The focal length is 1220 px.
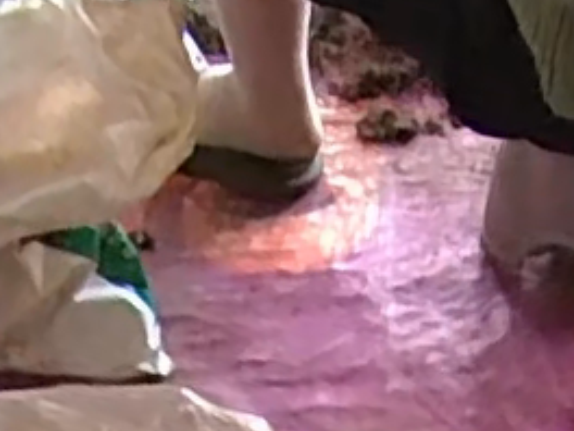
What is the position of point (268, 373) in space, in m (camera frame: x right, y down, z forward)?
(-0.013, 0.120, 0.947)

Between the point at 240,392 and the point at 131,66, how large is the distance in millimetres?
256

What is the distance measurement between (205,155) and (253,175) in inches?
1.77

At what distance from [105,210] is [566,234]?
339 millimetres

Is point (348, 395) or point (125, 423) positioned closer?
point (125, 423)

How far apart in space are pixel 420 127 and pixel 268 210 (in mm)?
175

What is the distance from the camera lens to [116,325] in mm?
963

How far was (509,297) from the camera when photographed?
3.142 ft

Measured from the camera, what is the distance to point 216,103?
1.109m

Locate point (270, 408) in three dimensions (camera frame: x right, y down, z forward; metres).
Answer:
(-0.011, 0.142, 0.917)

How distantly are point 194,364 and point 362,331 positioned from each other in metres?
0.132

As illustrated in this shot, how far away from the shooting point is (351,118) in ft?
3.852

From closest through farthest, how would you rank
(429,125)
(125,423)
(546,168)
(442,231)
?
(125,423)
(546,168)
(442,231)
(429,125)

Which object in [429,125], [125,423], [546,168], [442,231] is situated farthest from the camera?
[429,125]

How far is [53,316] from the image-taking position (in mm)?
944

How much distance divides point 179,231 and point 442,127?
0.873 ft

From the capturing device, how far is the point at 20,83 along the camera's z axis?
0.918 m

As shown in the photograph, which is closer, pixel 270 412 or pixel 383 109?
pixel 270 412

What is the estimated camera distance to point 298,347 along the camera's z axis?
95.9cm

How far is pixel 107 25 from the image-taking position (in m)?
0.897

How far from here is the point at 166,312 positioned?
1.032m

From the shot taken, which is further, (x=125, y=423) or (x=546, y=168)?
(x=546, y=168)

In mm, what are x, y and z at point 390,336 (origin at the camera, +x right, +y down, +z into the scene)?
(80, 93, 945)
